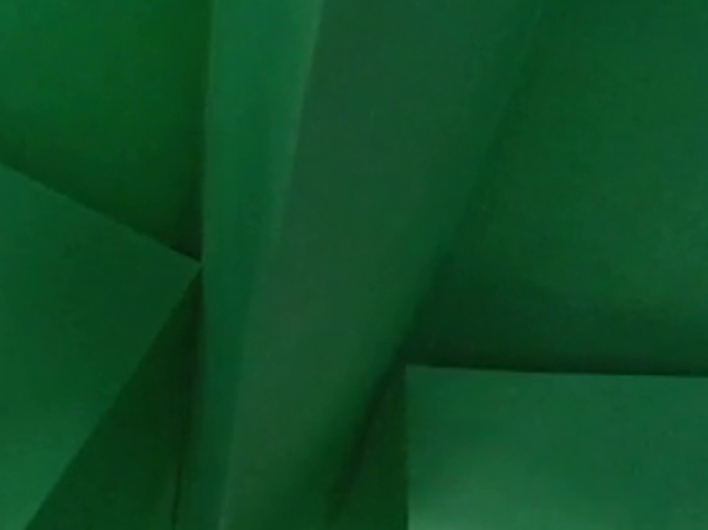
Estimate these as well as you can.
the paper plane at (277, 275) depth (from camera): 0.07 metres
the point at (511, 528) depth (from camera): 0.11 metres
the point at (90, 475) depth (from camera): 0.09 metres
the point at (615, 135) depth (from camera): 0.10 metres
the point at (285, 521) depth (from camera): 0.09 metres
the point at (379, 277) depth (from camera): 0.08 metres
